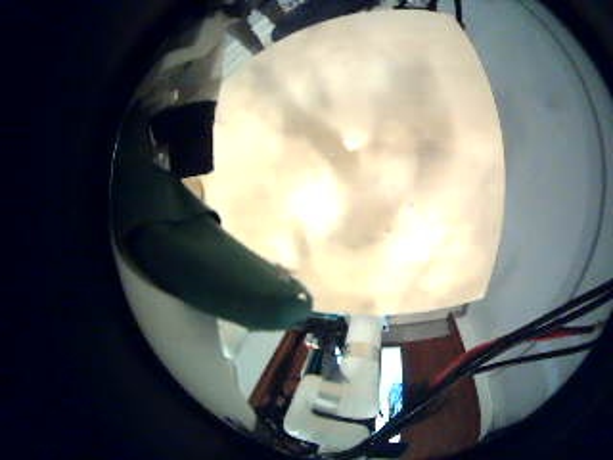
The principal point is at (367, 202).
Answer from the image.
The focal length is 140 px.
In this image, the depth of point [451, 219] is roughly 25.6 centimeters.
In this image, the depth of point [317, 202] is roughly 28.0 centimeters.
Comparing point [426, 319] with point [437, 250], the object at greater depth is point [426, 319].
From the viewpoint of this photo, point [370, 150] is 24.8 centimeters away.
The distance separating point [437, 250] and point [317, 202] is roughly 26.6 centimeters.
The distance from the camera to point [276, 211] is 29.7 centimeters.
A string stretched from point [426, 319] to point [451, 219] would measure 142.2 centimeters.
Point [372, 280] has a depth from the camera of 30.2 centimeters.
